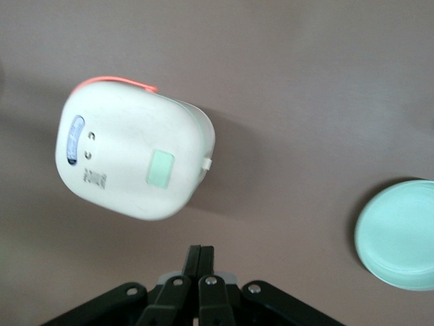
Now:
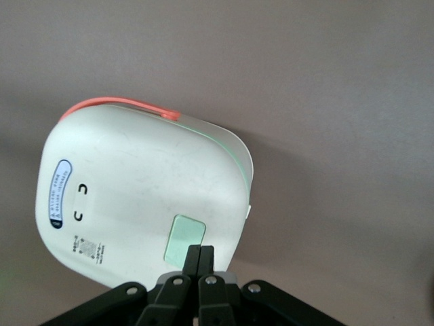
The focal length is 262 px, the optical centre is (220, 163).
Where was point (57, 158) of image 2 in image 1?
[73, 115]
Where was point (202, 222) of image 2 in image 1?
[171, 154]
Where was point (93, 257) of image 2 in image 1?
[98, 184]
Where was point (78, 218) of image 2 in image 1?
[88, 156]
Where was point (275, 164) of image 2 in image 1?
[232, 133]
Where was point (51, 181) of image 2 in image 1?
[69, 131]
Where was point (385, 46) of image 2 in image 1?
[306, 45]
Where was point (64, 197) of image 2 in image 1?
[78, 142]
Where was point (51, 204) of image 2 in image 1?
[69, 148]
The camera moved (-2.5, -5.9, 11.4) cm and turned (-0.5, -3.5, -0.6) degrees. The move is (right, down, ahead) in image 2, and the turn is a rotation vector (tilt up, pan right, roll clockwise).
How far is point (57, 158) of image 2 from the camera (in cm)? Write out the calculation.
Same point in image 1: (73, 115)
Lens distortion: small
Corrected for the turn = (73, 115) rotated by (0.5, 3.5, 0.6) degrees = (94, 113)
Shift in y = 113 - 158 = -45 px
Pixels from centre = 113 - 163 = -50 px
Depth = (focal length × move down - pixels from centre × move ahead) / shift = (262 × (-5.9) - (-50) × 11.4) / (-45) = (-1545.8 - (-570)) / (-45) = -975.8 / (-45) = 21.7 cm
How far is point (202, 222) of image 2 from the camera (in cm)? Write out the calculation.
Same point in image 1: (171, 154)
Lens distortion: small
Corrected for the turn = (171, 154) rotated by (0.5, 3.5, 0.6) degrees = (187, 151)
Shift in y = 151 - 222 = -71 px
Pixels from centre = 151 - 163 = -12 px
Depth = (focal length × move down - pixels from centre × move ahead) / shift = (262 × (-5.9) - (-12) × 11.4) / (-71) = (-1545.8 - (-136.8)) / (-71) = -1409 / (-71) = 19.8 cm
